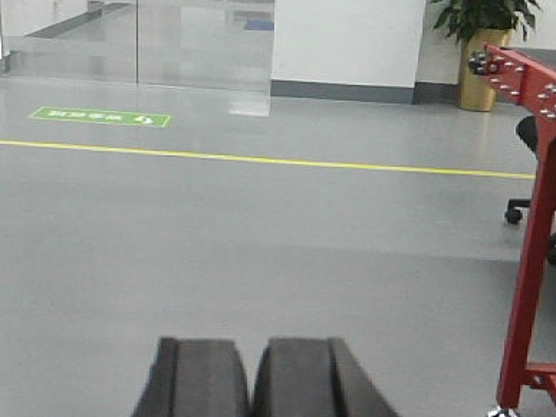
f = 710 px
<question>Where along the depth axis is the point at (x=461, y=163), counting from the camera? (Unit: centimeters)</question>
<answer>354.1 cm</answer>
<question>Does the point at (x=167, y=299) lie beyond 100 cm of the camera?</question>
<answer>yes</answer>
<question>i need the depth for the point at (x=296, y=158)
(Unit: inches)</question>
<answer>135.7 in</answer>
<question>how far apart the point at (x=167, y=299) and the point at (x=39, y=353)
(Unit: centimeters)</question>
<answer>41.1 cm</answer>
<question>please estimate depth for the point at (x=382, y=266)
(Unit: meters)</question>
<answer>2.359 m</answer>
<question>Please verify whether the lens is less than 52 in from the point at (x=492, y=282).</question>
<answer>no</answer>
